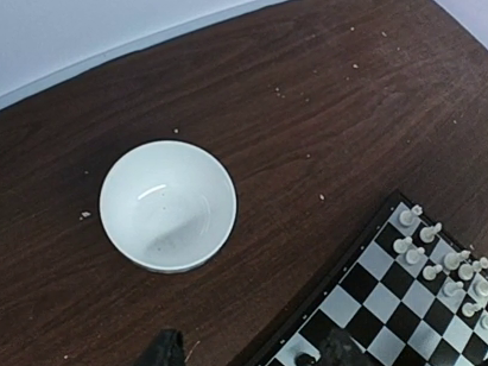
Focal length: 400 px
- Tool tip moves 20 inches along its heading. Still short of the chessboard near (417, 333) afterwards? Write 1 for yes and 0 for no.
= 0
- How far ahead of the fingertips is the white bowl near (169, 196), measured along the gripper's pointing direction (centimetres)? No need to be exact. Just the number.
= 26
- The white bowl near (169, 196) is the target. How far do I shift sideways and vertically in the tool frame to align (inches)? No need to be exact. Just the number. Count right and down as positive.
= (-3, 5)
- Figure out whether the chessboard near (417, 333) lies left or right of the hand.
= right
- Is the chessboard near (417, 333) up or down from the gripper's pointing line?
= down
